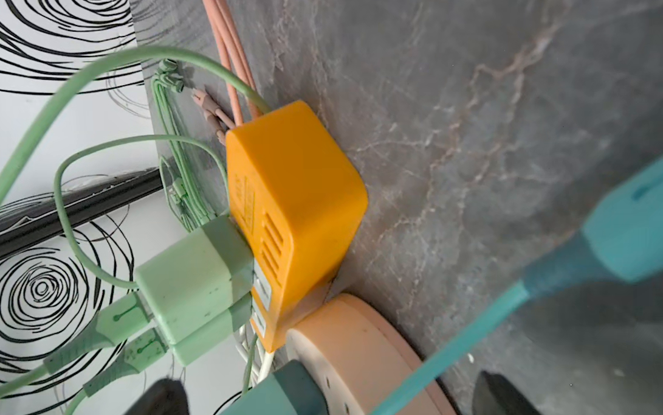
pixel (360,262) z distance from camera: 16.8cm
depth to pixel (142,289): 16.7cm
pixel (364,154) z-depth: 13.1cm
pixel (96,6) camera depth: 41.6cm
depth reading for pixel (366,241): 15.6cm
